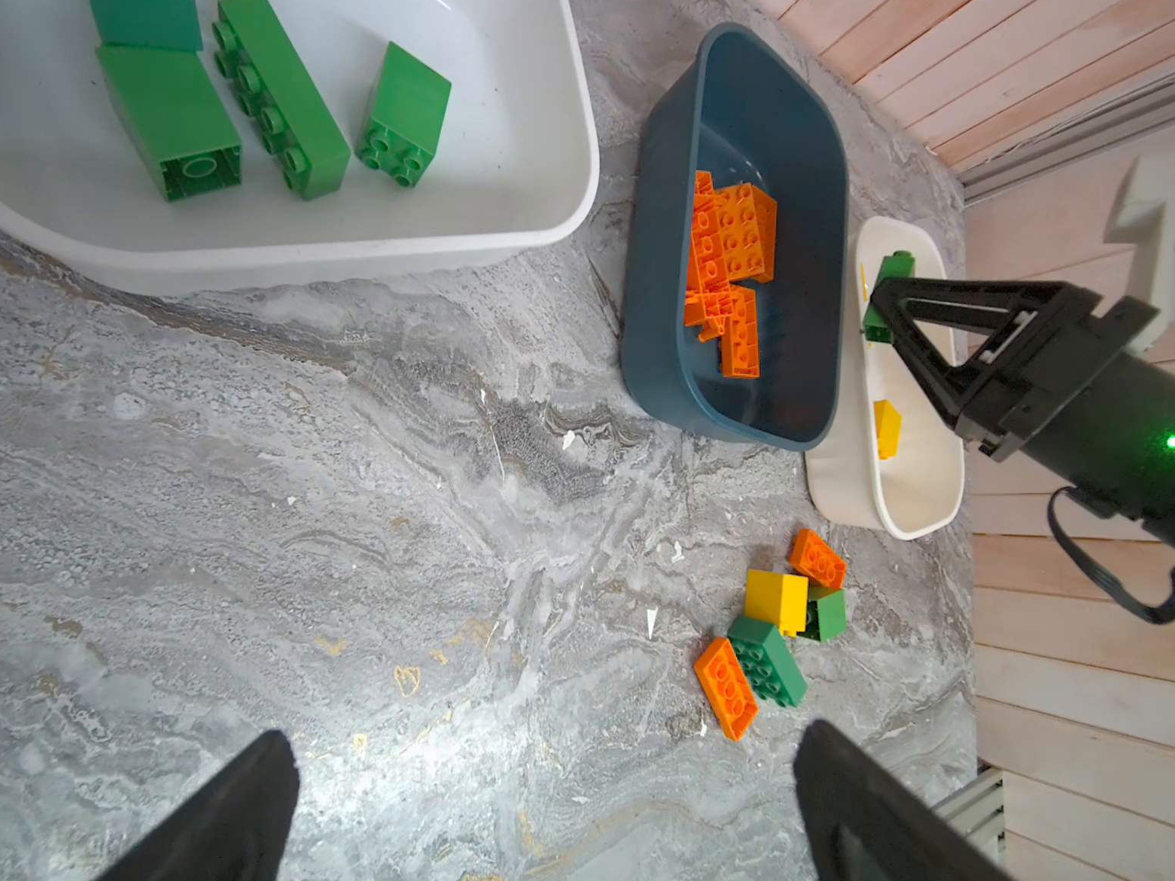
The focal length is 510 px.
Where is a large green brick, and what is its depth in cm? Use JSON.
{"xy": [408, 99], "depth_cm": 24.0}
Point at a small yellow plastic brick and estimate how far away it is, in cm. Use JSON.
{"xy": [774, 591], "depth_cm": 38.4}
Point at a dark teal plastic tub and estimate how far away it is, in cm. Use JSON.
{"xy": [738, 121], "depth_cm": 38.8}
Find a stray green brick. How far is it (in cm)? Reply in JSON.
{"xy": [256, 58], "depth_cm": 20.7}
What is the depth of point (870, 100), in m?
0.591
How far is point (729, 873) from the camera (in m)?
0.383
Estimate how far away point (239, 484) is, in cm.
22.8
